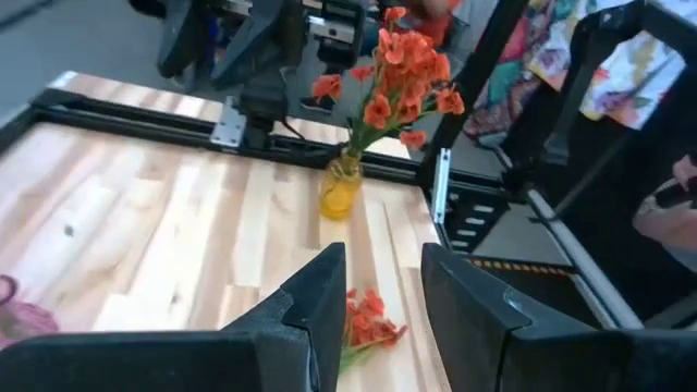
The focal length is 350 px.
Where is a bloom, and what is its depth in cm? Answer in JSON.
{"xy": [328, 85], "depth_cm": 42.2}
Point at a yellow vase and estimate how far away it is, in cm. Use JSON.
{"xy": [342, 175], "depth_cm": 58.3}
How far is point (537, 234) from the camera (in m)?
2.300
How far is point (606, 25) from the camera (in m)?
0.775
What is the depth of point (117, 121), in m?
0.633
